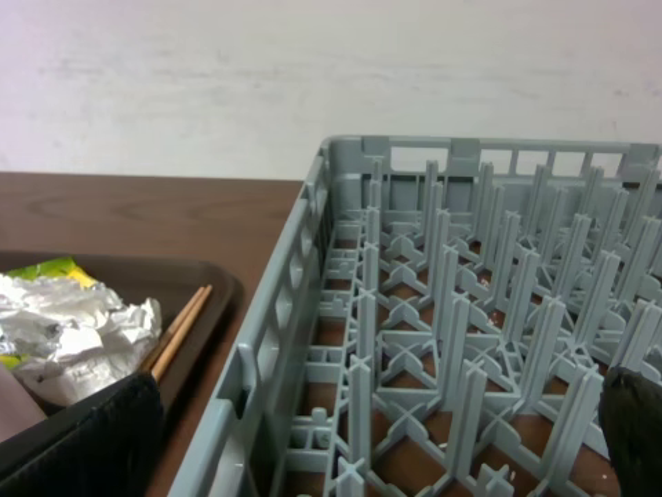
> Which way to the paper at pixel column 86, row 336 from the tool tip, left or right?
Left.
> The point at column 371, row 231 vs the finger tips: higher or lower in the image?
In the image, the point at column 371, row 231 appears higher than the finger tips.
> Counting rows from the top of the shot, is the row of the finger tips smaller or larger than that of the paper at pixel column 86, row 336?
The row number is larger for the finger tips.
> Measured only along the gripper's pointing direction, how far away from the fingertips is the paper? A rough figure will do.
Looks like 16 centimeters.
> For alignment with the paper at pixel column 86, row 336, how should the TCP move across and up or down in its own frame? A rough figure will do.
It's 18 centimeters to the left and 10 centimeters down in the gripper's frame.
